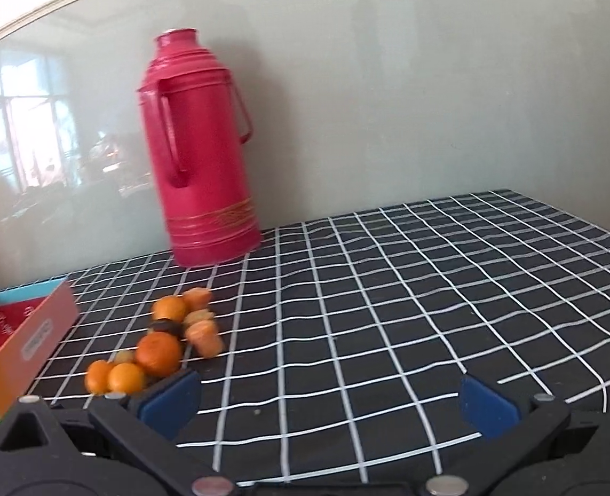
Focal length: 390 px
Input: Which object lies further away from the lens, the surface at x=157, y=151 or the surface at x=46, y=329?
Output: The surface at x=157, y=151 is further.
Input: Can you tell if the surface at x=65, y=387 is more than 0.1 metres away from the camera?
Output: Yes.
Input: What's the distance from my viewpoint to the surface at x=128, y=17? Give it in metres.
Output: The camera is 0.580 metres from the surface at x=128, y=17.
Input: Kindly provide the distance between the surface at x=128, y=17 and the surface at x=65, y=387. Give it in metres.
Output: It comes to 0.613 metres.
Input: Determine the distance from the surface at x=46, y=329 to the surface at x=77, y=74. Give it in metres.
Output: About 0.482 metres apart.
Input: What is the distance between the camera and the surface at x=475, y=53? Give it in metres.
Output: The surface at x=475, y=53 sits about 0.645 metres away.
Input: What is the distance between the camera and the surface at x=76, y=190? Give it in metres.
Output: 0.664 metres from the camera.
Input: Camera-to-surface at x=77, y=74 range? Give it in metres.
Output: About 0.601 metres.
